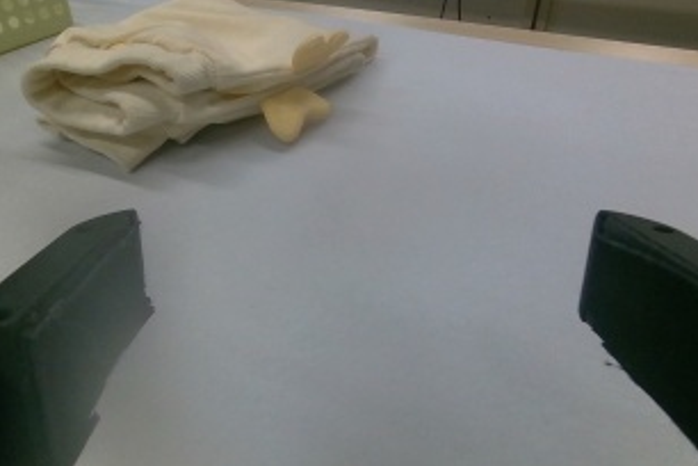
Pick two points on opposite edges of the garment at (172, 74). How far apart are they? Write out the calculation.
True size: about 22.8 cm
Opposite edges: (29, 98), (378, 42)
Apparent size = sqrt((378 - 29)^2 + (98 - 42)^2) = 353 px
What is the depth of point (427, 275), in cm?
19.9
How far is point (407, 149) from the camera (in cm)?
27.5
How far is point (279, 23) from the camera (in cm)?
36.4
